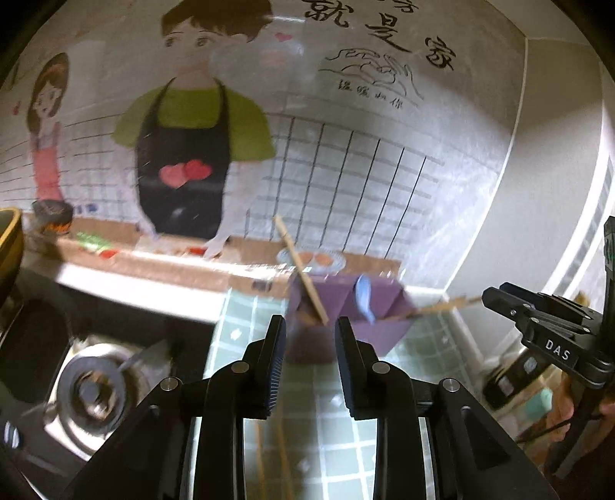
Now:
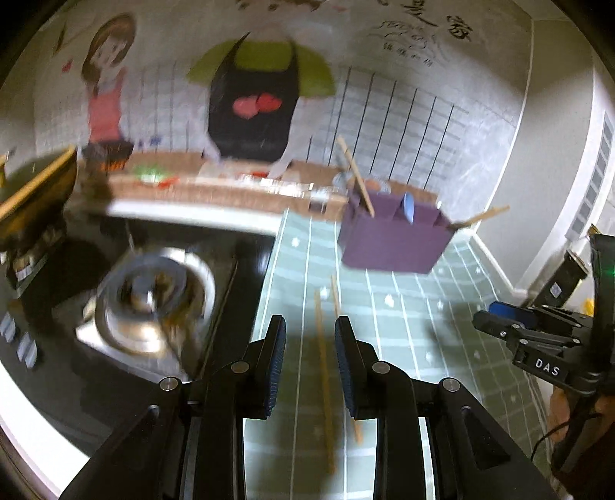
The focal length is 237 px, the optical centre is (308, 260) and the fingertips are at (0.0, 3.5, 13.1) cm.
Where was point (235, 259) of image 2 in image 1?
[172, 360]
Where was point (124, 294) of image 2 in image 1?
[74, 396]
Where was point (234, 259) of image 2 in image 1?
[171, 359]
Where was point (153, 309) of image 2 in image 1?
[103, 415]
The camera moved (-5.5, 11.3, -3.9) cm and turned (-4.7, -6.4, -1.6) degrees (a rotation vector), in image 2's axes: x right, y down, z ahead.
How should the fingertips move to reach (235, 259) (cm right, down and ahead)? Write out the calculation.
Same point in image 1: (172, 360)
Lens distortion: too large to triangulate
Depth by eye: about 33.9 cm
Right of the camera: about -10.8 cm
Down from the camera: about -0.1 cm
From the fingertips = (right, down, depth) - fingertips = (-10.8, -0.1, 33.9) - (0.0, 3.5, 13.1) = (-10.8, -3.6, 20.8) cm
Between the fingers? no
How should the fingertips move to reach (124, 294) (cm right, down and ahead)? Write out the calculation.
Same point in image 1: (74, 396)
Lens distortion: too large to triangulate
Depth by eye: about 22.2 cm
Right of the camera: about -22.5 cm
Down from the camera: about 4.1 cm
From the fingertips = (right, down, depth) - fingertips = (-22.5, 4.1, 22.2) - (0.0, 3.5, 13.1) = (-22.5, 0.6, 9.1) cm
Between the fingers? no
